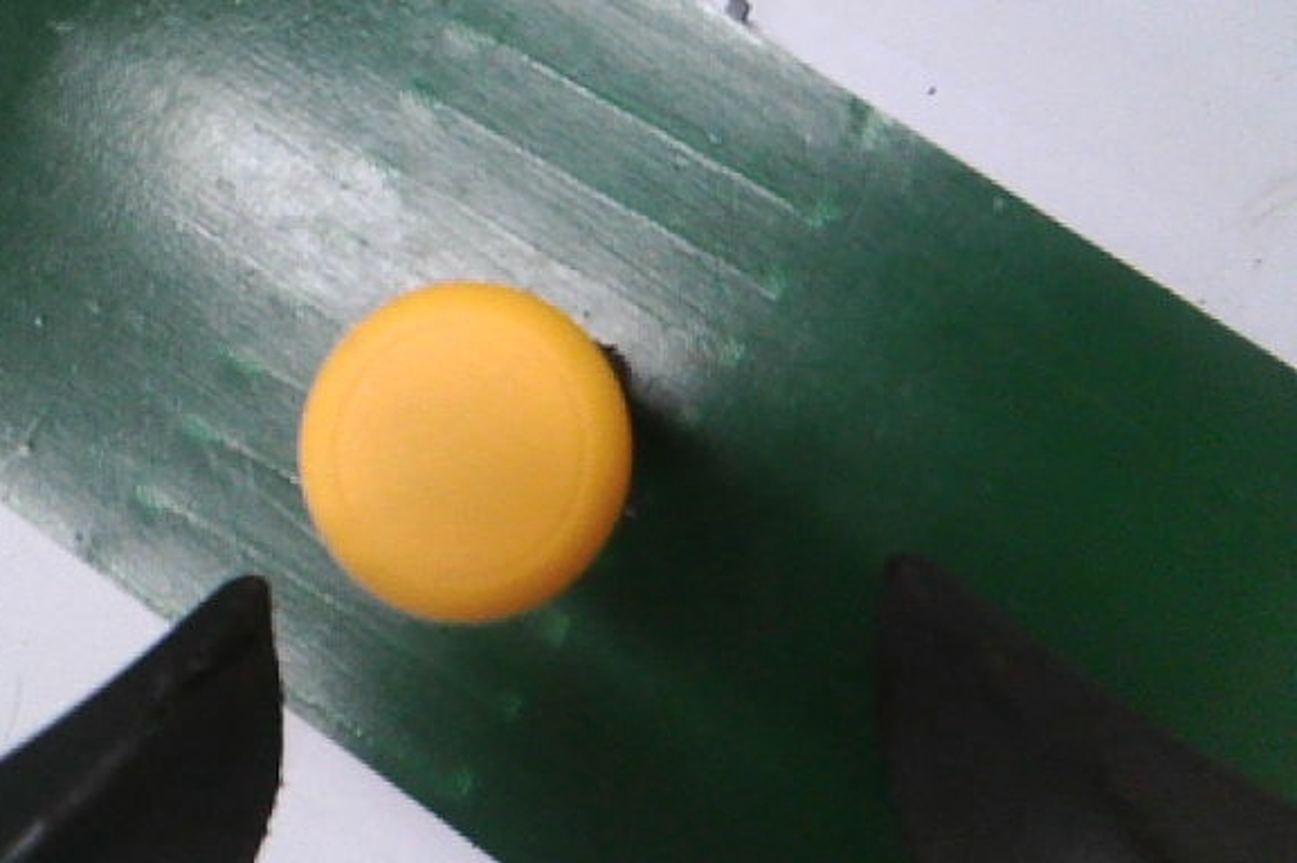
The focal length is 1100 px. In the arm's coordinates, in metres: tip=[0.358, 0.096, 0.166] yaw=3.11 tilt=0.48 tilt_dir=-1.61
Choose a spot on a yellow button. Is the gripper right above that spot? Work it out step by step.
Yellow button: pixel (466, 443)
Going straight down, the gripper lands at: (594, 587)
Error right in the image ≈ -0.014 m
Error up in the image ≈ 0.023 m
Image right, in the arm's axes = (cos(yaw), sin(yaw)) = (cos(3.11), sin(3.11)) = (-1.000, 0.032)
Image up, in the arm's axes = (-sin(yaw), cos(yaw)) = (-0.032, -1.000)
Move = error right × image right + error up × image up = -0.014 × (-1.000, 0.032) + 0.023 × (-0.032, -1.000) = (0.013, -0.023) m
New position = tip + move = (0.358, 0.096) + (0.013, -0.023) = (0.371, 0.073) m
Length of the move = √(0.013² + (-0.023)²) = 0.026 m
Lined up (within 0.02 m)? 0.026 ≥ 0.02, so no
